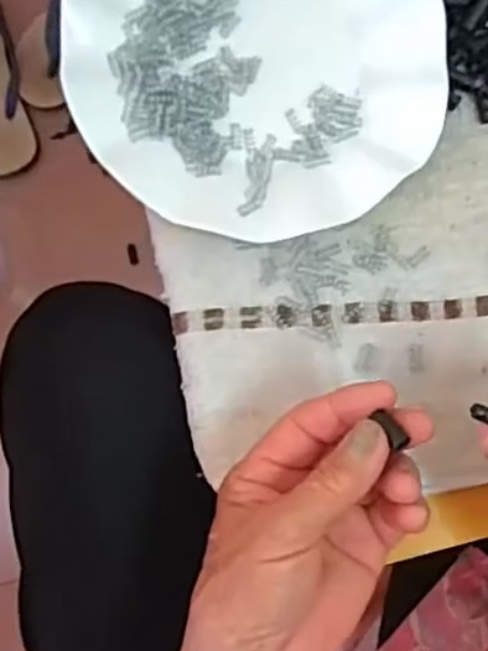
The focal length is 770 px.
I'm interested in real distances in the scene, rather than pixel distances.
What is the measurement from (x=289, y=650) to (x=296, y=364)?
0.461 ft

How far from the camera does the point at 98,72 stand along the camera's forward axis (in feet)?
1.29

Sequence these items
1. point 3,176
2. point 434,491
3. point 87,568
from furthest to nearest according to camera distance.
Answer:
point 3,176 → point 87,568 → point 434,491

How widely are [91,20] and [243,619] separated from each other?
29.0 cm

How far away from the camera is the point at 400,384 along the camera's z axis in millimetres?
384

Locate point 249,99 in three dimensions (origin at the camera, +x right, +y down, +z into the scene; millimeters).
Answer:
(4, -114, 404)

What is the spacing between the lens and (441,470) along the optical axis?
1.243 ft

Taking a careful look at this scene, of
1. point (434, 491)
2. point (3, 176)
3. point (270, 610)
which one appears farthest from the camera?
point (3, 176)

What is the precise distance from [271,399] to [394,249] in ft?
0.33

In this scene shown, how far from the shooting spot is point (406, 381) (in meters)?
0.38

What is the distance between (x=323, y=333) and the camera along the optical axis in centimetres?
38.8

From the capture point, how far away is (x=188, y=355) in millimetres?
391

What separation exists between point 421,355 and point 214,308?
0.352 feet

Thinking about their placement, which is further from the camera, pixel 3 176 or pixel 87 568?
pixel 3 176

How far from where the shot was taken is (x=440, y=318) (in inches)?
15.32

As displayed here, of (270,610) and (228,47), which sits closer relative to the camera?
(270,610)

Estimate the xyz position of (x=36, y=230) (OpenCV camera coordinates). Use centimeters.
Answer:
(-22.6, -10.2, 89.1)

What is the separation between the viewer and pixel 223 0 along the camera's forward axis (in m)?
0.41

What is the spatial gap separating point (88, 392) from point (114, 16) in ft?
0.62

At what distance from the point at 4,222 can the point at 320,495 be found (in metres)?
0.67

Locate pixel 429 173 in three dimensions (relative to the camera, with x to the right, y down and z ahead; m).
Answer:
(0.097, -0.079, 0.402)

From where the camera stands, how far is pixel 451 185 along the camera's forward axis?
402 millimetres

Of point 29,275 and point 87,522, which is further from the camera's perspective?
point 29,275
